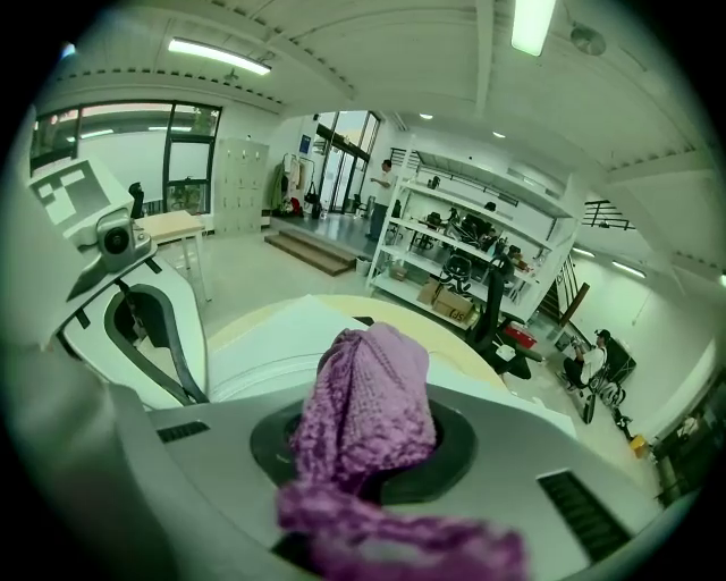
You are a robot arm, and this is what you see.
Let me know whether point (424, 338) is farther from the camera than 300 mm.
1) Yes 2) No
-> 1
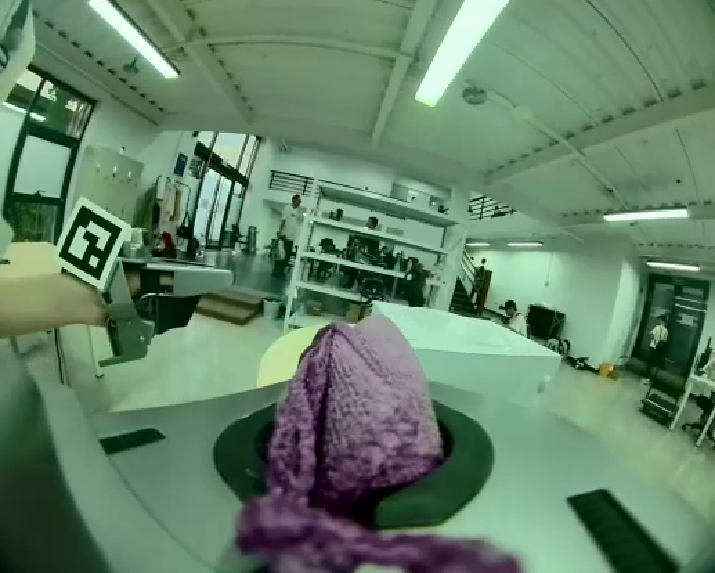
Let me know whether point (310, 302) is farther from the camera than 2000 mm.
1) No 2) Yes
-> 2
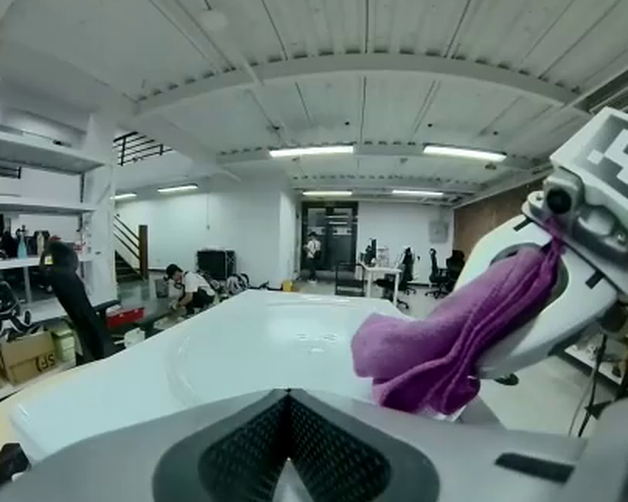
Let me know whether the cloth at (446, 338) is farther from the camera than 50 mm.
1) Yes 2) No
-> 1
